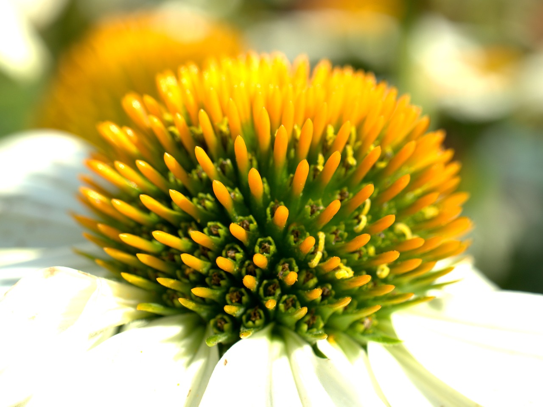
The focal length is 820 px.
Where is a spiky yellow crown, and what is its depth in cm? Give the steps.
Pixel: (275, 197)
Endpoints: (88, 183), (468, 221)
Span in the image = √((468 - 88)² + (221 - 183)²) = 382 px
Physical span ≈ 3.4 cm
Distance from the camera = focal length · physical span / span in the image = 820 · 3.4 / 382 = 7.3 cm
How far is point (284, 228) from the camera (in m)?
0.070
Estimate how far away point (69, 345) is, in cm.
6.3
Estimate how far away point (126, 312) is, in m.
0.069
